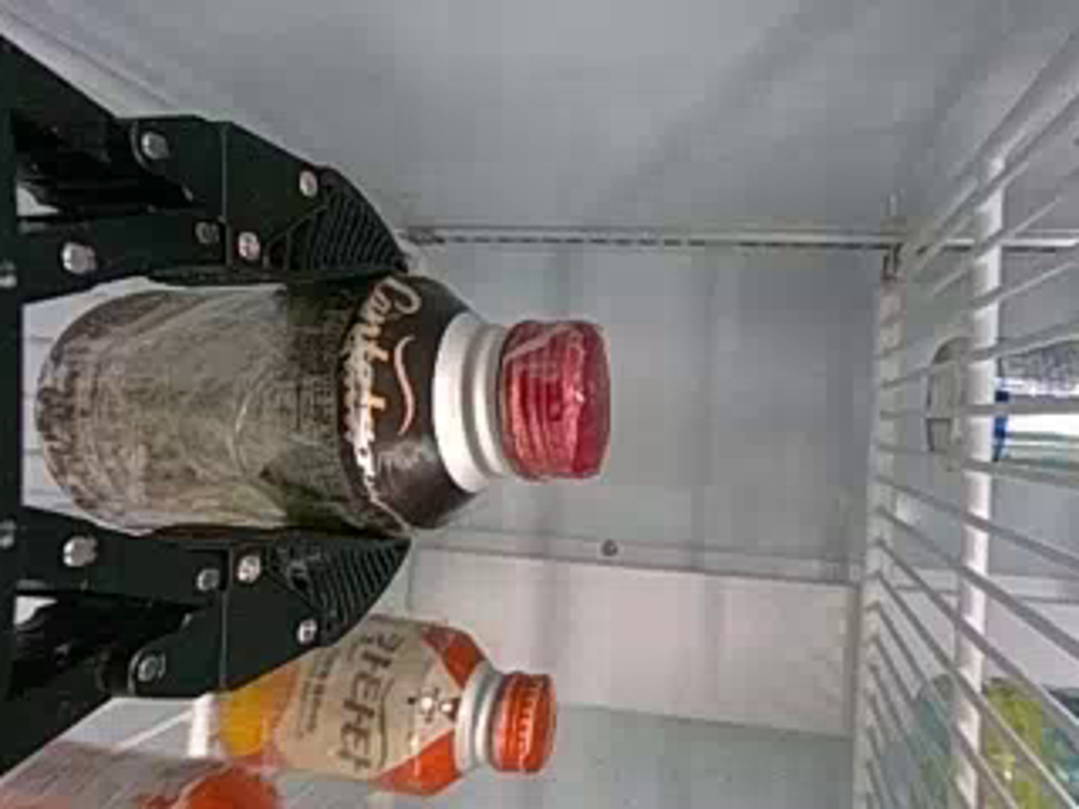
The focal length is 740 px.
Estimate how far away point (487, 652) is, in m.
0.437
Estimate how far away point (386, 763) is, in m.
0.272
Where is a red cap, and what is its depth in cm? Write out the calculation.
Position in the image: (527, 709)
Opposite edges: (493, 723), (554, 723)
Apparent span = 554 - 493 = 61 px
Actual span: about 2.4 cm
Depth = focal length * actual span / apparent span = 740 * 2.4 / 61 = 29.1 cm
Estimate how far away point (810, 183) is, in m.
0.318
